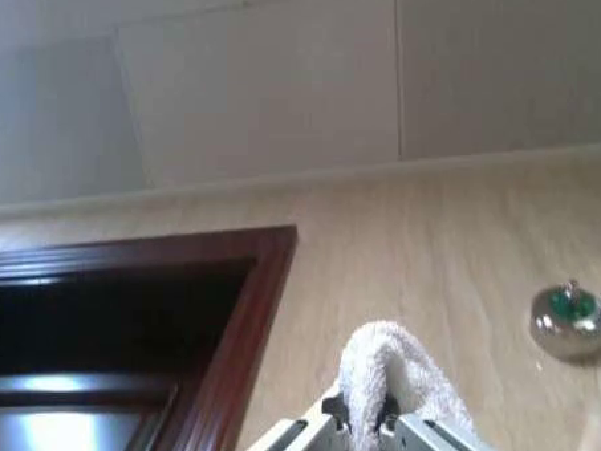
Operator: State how much farther from the camera the point at [312, 66] is than the point at [273, 346]. Answer in centimeters. No need to be exact. Tell me briefly.
Robot: Looks like 34 centimetres.
Operator: How far is the point at [272, 364] from where the picture was taken? Answer in centimeters. No need to be exact. Answer in a sentence.
Robot: It's roughly 58 centimetres from the lens.
Operator: Answer this for the image: the point at [453, 118] closer to the camera than the point at [362, 303]? Yes or no?
Robot: No
Operator: What's the z-distance of the point at [340, 236] from the camera? Answer in centimeters. No need to be exact. Answer in a sentence.
Robot: The point at [340, 236] sits about 81 centimetres away.
Operator: Less than 200 centimetres between the lens and the point at [133, 175]? Yes or no?
Robot: Yes
